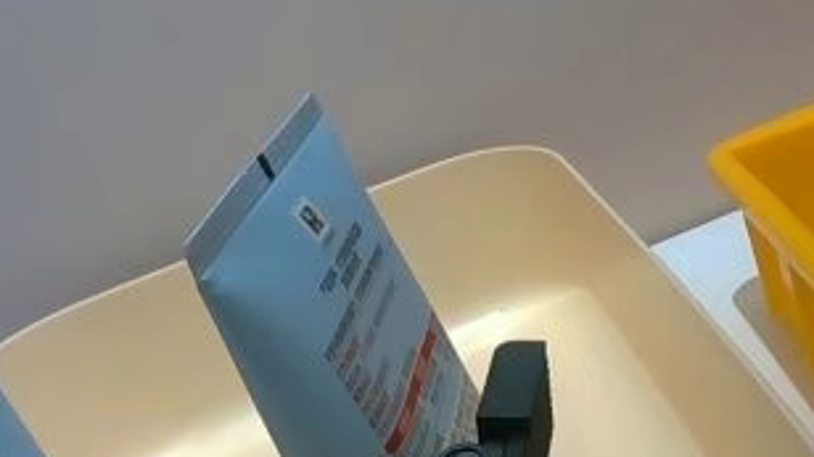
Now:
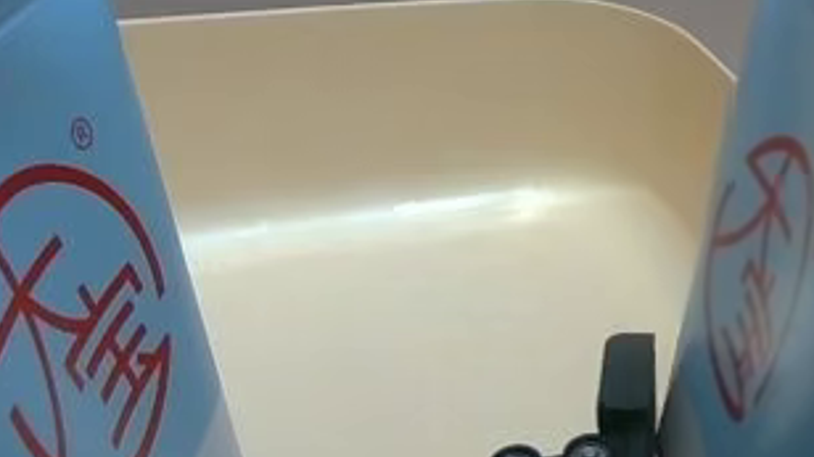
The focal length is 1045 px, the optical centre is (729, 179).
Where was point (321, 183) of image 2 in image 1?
hidden
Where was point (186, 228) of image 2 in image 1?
[232, 419]
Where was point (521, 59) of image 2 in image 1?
[446, 214]
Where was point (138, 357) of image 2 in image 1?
out of view
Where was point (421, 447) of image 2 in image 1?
out of view
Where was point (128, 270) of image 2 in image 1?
out of view
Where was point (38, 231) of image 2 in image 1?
out of view
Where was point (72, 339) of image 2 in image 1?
out of view
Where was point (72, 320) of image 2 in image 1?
out of view
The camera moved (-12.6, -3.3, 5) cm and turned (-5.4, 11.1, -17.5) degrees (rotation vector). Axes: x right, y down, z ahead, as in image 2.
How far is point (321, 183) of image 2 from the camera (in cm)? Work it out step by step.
In image 1: hidden, so can't triangulate
Depth ≈ 36.2 cm
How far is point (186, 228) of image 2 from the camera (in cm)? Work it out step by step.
In image 1: (232, 419)
Lens distortion: small
Corrected for the turn = (232, 419) rotated by (5.4, -11.1, 17.5) degrees = (-77, 131)
Parallax in x = -77 - 186 = -263 px
Pixels from centre = -77 - 729 = -806 px
Depth = (focal length * move right - pixels from centre * move ahead) / parallax = (1045 * (-12.6) - (-806) * 5) / (-263) = (-13167 - (-4030)) / (-263) = -9137 / (-263) = 34.7 cm
